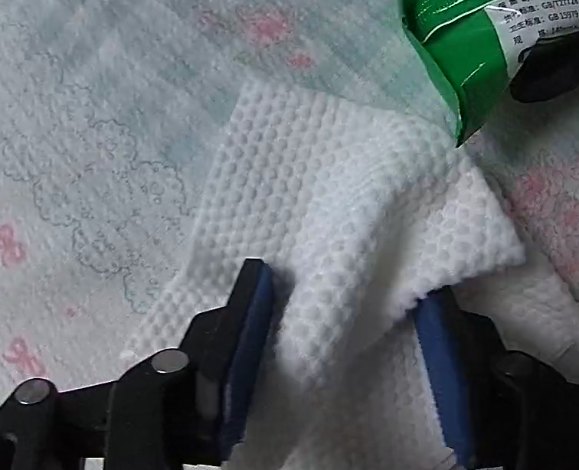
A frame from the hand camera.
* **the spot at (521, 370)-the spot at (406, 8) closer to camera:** the spot at (521, 370)
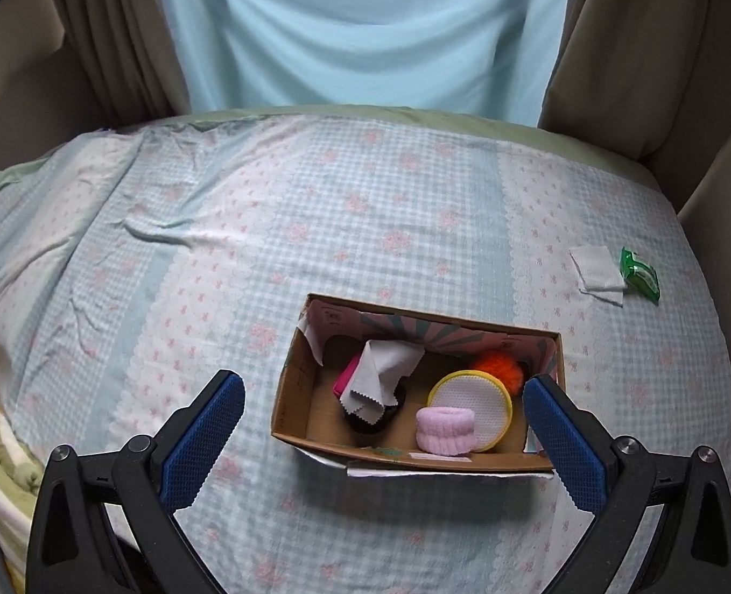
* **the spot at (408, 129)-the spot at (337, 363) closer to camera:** the spot at (337, 363)
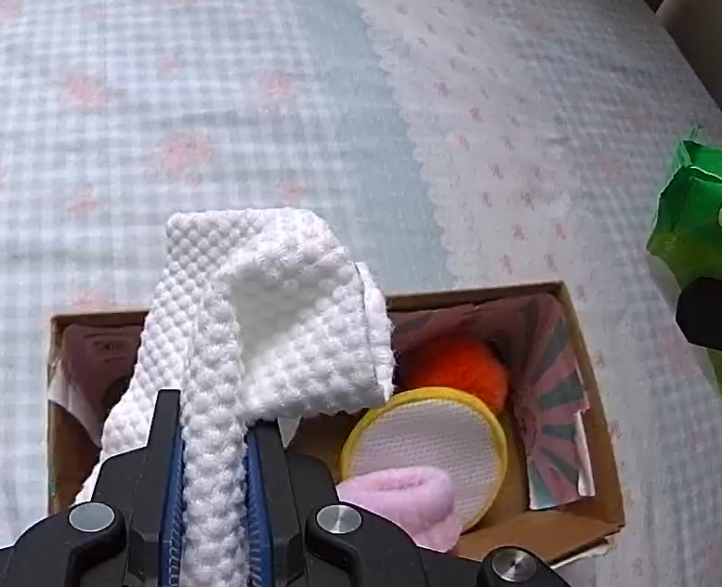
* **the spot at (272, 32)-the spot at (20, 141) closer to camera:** the spot at (20, 141)
